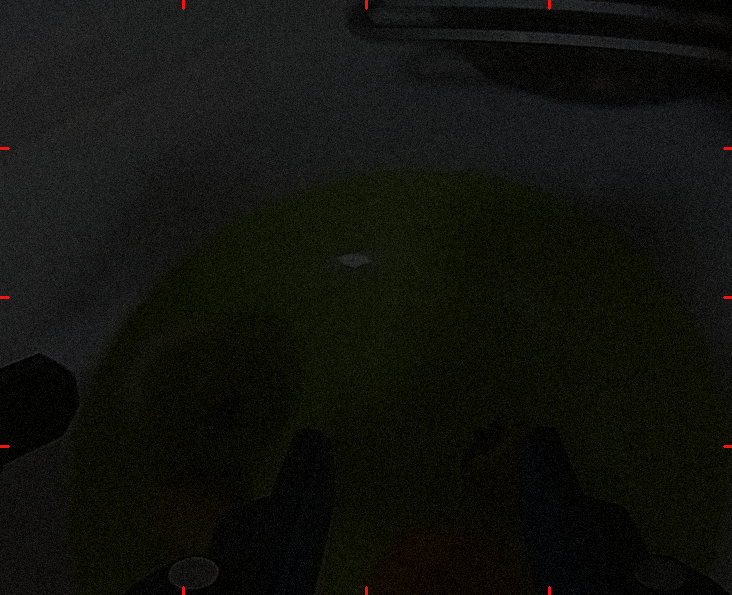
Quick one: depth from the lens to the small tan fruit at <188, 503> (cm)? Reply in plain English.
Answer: The depth is 19.6cm.
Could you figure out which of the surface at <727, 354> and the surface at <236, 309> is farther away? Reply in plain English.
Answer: I think the surface at <236, 309>.
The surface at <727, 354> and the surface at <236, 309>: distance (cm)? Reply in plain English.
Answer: Straight line: 18.4cm.
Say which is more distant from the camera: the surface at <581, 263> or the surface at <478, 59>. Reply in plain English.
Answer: The farther one is the surface at <478, 59>.
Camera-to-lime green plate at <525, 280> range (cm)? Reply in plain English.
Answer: That's 23.6cm.
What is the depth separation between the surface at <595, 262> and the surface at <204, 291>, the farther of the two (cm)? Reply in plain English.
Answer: 3.4cm more distance.
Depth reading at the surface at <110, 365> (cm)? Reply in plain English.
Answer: It's roughly 24.3cm from the lens.
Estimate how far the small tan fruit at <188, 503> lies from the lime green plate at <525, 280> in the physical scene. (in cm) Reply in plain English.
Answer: The distance is about 13.8cm.
